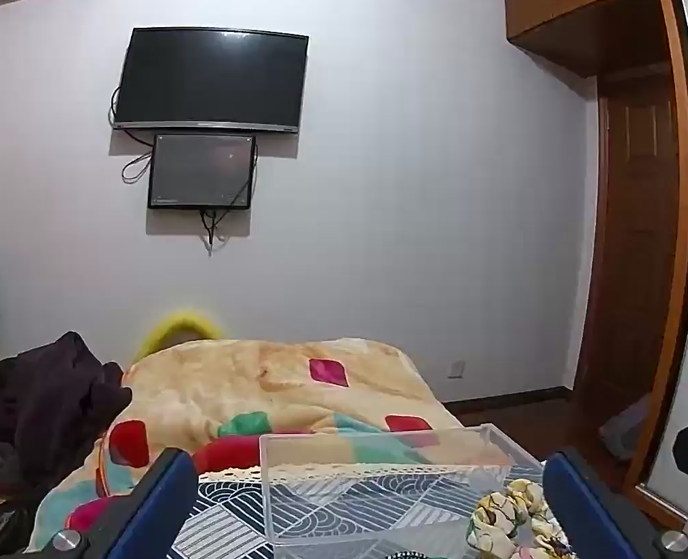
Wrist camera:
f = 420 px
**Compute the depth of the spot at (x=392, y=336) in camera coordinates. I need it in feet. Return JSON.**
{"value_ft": 6}

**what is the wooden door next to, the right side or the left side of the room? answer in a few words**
the right side

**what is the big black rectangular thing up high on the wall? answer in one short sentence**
it's a flat-screen tv.

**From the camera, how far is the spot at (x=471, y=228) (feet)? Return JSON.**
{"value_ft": 6}

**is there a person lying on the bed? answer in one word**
no

